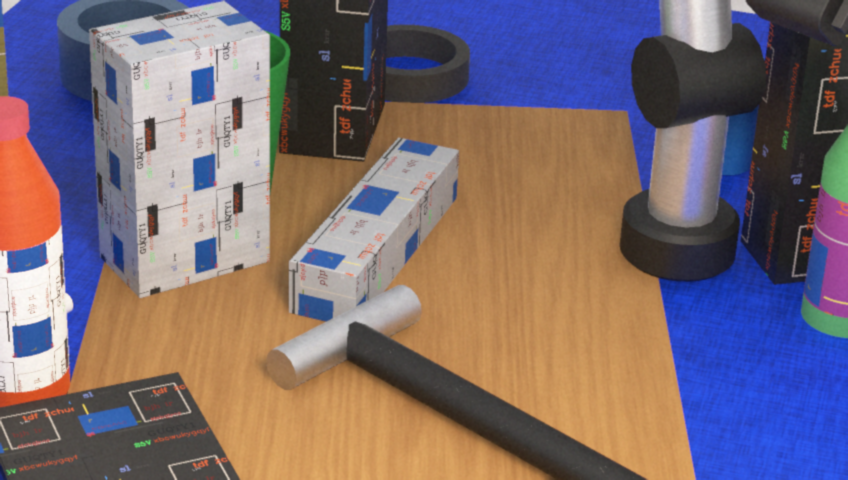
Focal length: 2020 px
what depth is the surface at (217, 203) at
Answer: approx. 1.31 m
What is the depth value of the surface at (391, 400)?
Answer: approx. 1.22 m
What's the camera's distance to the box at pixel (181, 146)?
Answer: approx. 1.27 m
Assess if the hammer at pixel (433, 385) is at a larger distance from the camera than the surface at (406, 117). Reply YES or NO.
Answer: NO
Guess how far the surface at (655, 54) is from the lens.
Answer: approx. 1.30 m
